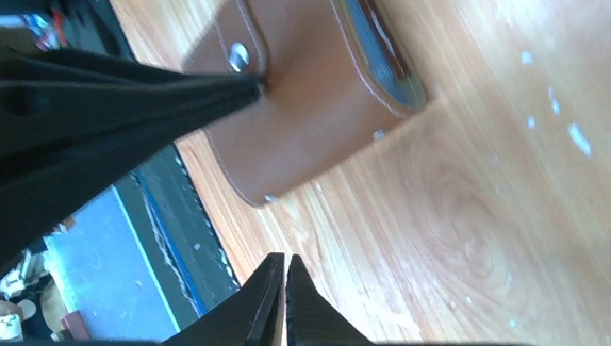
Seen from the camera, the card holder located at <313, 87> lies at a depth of 16cm.
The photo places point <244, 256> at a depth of 27cm.
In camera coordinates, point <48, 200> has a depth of 12cm.
